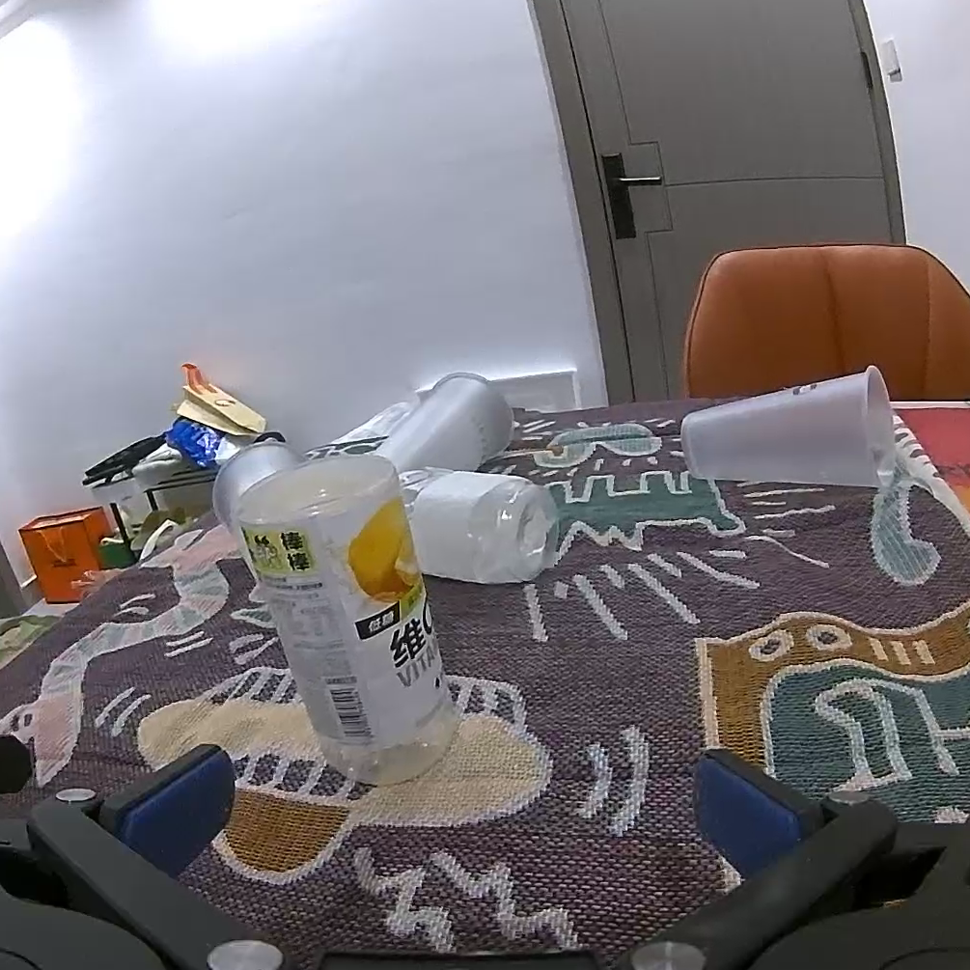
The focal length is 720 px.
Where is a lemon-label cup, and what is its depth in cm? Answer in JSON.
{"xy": [328, 538], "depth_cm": 24.1}
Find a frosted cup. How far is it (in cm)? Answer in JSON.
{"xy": [821, 432], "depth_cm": 43.5}
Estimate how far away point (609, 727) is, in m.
0.302
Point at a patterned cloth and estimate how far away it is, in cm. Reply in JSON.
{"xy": [848, 637], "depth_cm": 30.3}
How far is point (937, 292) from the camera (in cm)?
77.0
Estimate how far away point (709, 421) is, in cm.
50.0
